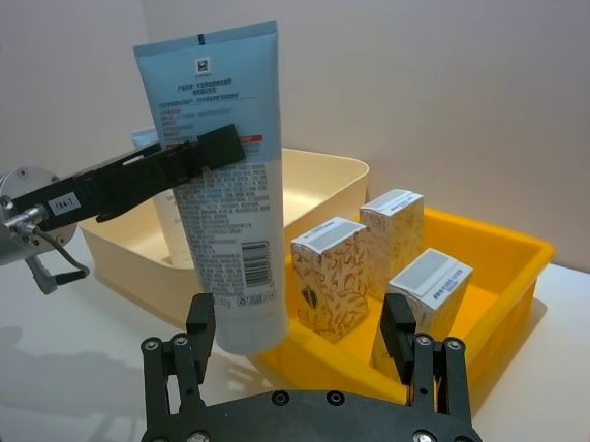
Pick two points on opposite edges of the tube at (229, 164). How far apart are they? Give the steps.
True size: about 17.8 cm
Edges: (204, 34), (265, 349)
Apparent size = sqrt((265 - 204)^2 + (349 - 34)^2) = 321 px
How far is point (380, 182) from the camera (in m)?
0.580
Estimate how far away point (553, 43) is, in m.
0.383
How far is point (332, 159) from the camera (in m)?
0.611
